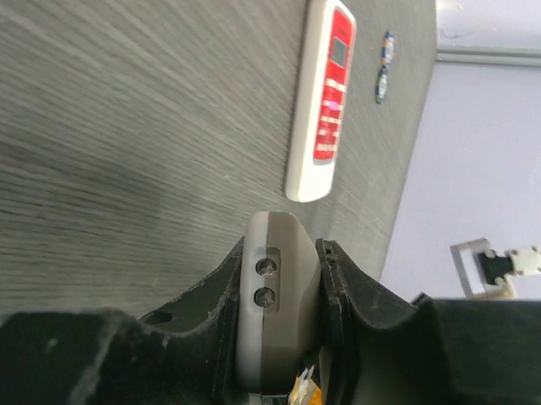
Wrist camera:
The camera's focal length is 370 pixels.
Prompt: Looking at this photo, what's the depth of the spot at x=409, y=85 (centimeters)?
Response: Approximately 56.3 centimeters

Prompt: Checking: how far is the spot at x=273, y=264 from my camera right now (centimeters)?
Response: Approximately 10.1 centimeters

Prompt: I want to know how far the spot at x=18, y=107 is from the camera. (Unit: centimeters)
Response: Approximately 10.4 centimeters

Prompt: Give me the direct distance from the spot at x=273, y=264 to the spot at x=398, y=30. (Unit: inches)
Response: Approximately 17.1 inches

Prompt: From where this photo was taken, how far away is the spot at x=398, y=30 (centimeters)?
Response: Approximately 43.8 centimeters

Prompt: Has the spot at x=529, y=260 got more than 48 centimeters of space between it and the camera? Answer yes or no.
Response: No

